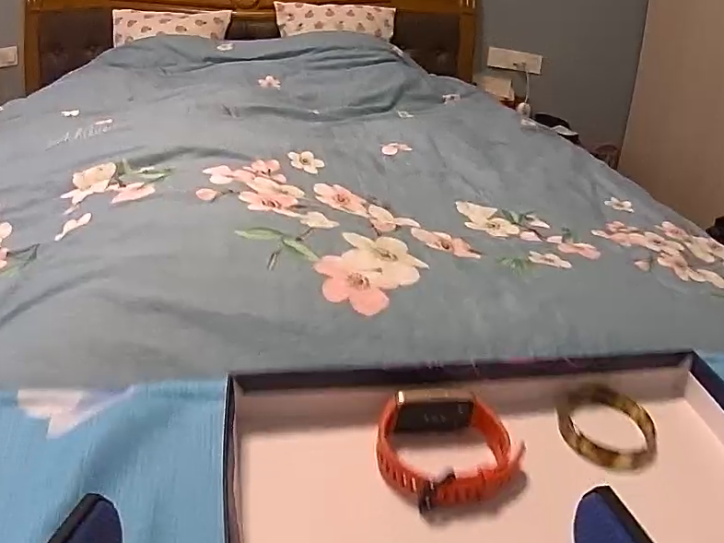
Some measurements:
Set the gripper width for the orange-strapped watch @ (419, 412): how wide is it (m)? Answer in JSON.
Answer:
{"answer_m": 0.069}
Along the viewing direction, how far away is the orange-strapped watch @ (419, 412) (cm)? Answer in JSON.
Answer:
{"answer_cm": 28.4}
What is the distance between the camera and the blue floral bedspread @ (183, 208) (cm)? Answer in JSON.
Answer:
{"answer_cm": 59.9}
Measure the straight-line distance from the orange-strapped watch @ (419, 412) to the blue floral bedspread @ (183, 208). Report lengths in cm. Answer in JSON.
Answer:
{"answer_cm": 42.1}
